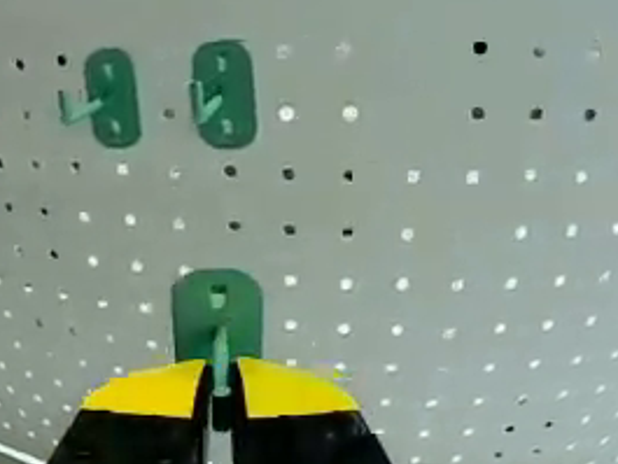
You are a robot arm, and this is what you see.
Q1. Give the range difference of the spot at (402, 357) relative to the spot at (488, 103). Round it. Answer in a sentence.
A1. Taking the spot at (488, 103) as the reference, the spot at (402, 357) is farther away by 0.06 metres.

Q2. Am I right that the white pegboard at (418, 234) is closer to the camera than the spot at (15, 273), or not? Return a boolean.
A2. true

Q3. Tell me the distance from the viewpoint to the spot at (360, 47). Round it. Answer in a sentence.
A3. In camera coordinates, the spot at (360, 47) has a depth of 0.18 metres.

Q4. How far away from the viewer does the spot at (243, 71) sit? Round it. Answer in a sentence.
A4. From where the picture was taken, the spot at (243, 71) is about 0.18 metres away.

Q5. the depth at the spot at (497, 264)? Round it. Answer in a sentence.
A5. The distance from the camera to the spot at (497, 264) is 0.21 metres.

Q6. The spot at (404, 40) — depth? Round it. Answer in a sentence.
A6. The estimated depth of the spot at (404, 40) from the camera is 0.17 metres.

